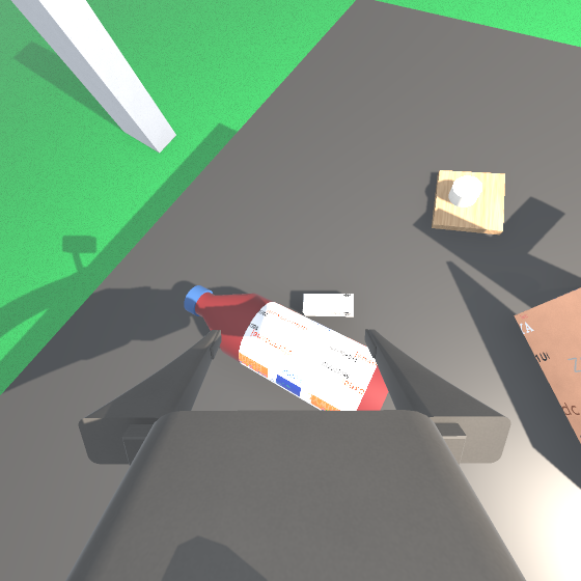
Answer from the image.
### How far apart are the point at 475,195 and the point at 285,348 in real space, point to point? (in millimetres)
247 mm

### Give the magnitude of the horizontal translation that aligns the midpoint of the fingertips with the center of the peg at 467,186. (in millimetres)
236 mm

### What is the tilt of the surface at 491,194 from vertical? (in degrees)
90°

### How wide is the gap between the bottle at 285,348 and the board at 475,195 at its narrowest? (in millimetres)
157 mm

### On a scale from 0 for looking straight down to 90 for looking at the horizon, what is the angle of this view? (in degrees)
23°

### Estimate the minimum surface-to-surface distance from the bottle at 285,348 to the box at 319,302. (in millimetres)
9 mm

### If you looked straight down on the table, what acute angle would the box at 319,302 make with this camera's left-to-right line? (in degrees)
4°

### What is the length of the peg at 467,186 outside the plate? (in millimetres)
16 mm

